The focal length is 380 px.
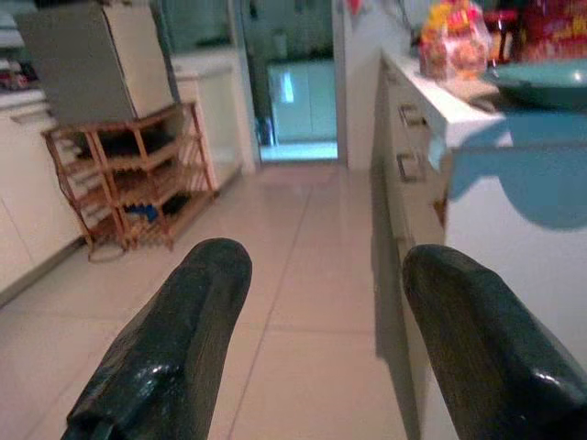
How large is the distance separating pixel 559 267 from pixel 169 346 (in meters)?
0.599

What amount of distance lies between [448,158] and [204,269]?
0.478m

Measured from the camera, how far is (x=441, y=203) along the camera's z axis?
1.780ft

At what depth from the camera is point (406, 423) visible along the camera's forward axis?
0.885 metres

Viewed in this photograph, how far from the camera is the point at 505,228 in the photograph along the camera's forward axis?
0.505m

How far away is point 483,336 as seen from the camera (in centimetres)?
6.6

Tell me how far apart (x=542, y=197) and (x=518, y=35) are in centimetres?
43.1

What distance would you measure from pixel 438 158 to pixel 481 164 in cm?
6.5

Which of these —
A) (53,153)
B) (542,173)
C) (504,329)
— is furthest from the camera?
(53,153)

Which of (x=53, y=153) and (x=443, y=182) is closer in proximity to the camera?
(x=443, y=182)

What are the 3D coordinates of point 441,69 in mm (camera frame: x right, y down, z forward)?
(276, -287, 720)

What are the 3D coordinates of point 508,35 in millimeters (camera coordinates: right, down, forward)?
(417, -363, 741)

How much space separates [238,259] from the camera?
0.096 meters

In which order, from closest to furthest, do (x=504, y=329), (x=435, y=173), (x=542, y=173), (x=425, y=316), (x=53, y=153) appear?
1. (x=504, y=329)
2. (x=425, y=316)
3. (x=542, y=173)
4. (x=435, y=173)
5. (x=53, y=153)

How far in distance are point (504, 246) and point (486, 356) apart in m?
0.519

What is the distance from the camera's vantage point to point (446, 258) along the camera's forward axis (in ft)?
0.294

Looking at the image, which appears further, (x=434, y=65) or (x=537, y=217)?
(x=434, y=65)

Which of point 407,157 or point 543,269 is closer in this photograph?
point 543,269

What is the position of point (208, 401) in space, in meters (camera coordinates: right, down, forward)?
(-0.018, 0.037, 0.075)

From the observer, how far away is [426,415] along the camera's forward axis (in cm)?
71.3

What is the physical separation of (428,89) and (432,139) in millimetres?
155

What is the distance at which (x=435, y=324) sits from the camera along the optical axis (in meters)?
0.088

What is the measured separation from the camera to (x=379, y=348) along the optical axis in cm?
110.2
